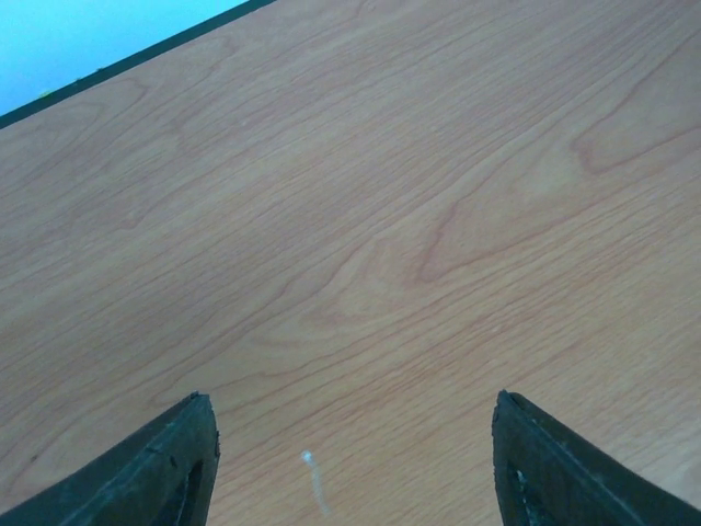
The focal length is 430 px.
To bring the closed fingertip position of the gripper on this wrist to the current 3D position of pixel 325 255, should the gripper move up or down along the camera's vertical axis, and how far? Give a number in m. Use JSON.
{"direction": "up", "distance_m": 0.039}

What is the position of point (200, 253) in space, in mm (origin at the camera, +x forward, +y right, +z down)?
(218, -74, -5)

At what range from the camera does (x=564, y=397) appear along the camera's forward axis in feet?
0.601

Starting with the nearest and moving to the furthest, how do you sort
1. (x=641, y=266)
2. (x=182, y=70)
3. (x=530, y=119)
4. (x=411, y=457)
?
(x=411, y=457)
(x=641, y=266)
(x=530, y=119)
(x=182, y=70)

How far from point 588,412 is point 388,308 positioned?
0.096 meters

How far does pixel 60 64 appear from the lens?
10.96 inches

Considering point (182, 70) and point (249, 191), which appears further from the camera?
point (182, 70)

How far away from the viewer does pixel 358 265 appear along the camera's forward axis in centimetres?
21.1

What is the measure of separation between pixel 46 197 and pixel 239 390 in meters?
0.158

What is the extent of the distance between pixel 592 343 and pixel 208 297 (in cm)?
17.9

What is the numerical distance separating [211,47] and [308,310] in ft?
0.606

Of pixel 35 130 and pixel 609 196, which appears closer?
pixel 609 196

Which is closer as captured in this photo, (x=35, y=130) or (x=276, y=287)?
(x=276, y=287)

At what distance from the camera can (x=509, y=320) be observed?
0.644 feet

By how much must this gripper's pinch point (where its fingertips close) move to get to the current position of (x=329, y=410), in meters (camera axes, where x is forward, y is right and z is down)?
(0.092, -0.009, 0.029)

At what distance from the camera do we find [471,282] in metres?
0.204

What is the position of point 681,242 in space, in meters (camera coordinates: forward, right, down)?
(0.205, 0.162, -0.010)

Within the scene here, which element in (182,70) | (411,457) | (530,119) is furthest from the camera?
(182,70)

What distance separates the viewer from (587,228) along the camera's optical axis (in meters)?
0.210

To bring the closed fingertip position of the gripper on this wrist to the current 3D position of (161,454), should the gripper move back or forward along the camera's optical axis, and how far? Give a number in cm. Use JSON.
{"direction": "back", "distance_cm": 2.4}

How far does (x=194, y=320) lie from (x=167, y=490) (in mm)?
138

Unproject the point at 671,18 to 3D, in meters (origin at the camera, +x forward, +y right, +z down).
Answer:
(0.255, 0.195, -0.148)

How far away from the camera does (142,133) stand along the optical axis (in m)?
0.249

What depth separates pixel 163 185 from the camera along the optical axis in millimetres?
234

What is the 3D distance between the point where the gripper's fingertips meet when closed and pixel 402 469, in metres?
0.099

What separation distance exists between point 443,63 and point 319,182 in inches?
4.23

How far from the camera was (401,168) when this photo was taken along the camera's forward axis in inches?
9.02
